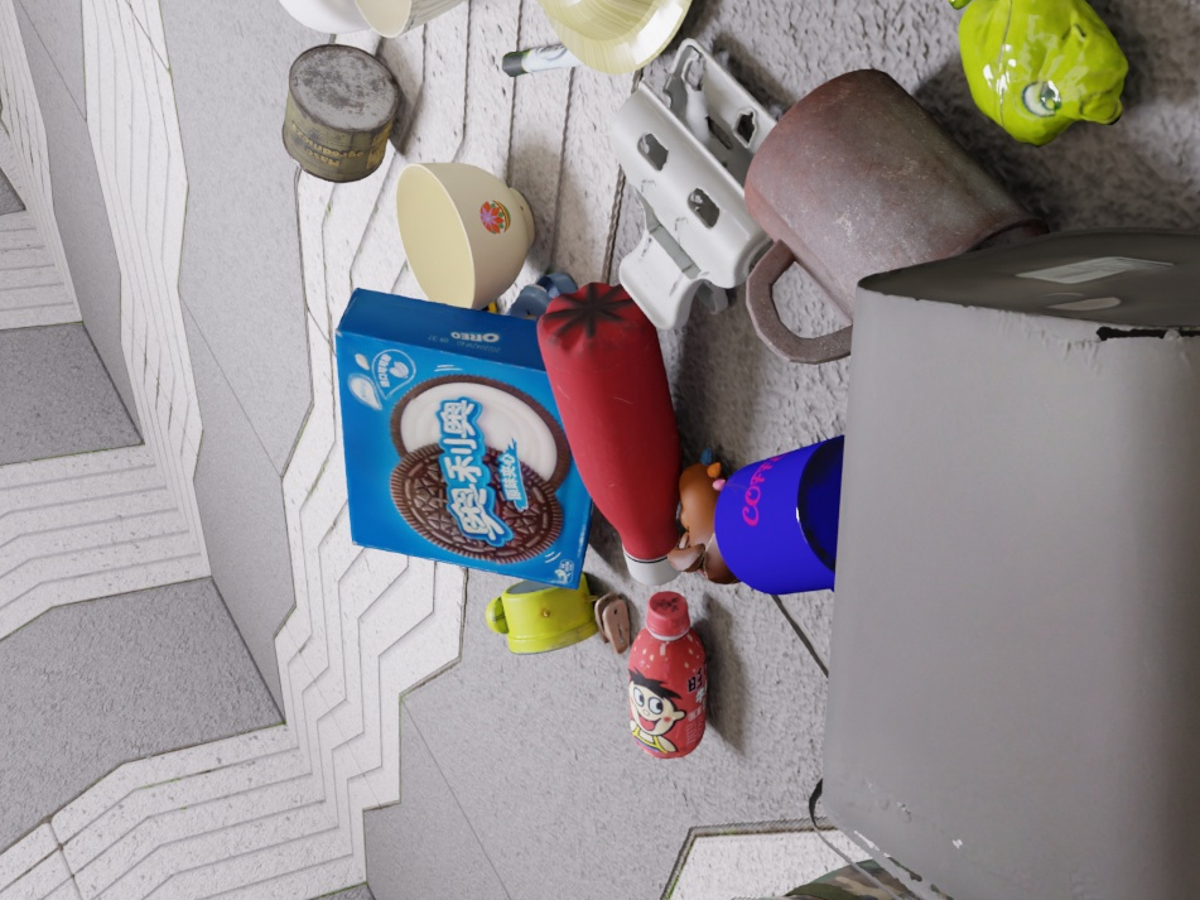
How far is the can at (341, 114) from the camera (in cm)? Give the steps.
Edges: (341, 44), (341, 183)
True size across the view: about 11.8 cm
Size in the image = 183 - 44 = 139 px
Focal length: about 1160 px
Depth = focal length * true size / size in the image = 1160 * 11.8 / 139 = 98.5 cm
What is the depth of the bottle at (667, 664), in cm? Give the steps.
Edges: (667, 590), (667, 758)
True size across the view: about 12.8 cm
Size in the image = 758 - 590 = 168 px
Depth = focal length * true size / size in the image = 1160 * 12.8 / 168 = 88.4 cm
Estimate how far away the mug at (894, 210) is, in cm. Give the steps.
Edges: (758, 336), (1000, 184)
True size across the view: about 12.6 cm
Size in the image = sqrt((1000 - 758)^2 + (336 - 184)^2) = 286 px
Depth = focal length * true size / size in the image = 1160 * 12.6 / 286 = 51.1 cm
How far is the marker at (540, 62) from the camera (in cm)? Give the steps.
Edges: (500, 67), (573, 55)
True size across the view: about 4.7 cm
Size in the image = sqrt((573 - 500)^2 + (67 - 55)^2) = 74 px
Depth = focal length * true size / size in the image = 1160 * 4.7 / 74 = 73.7 cm
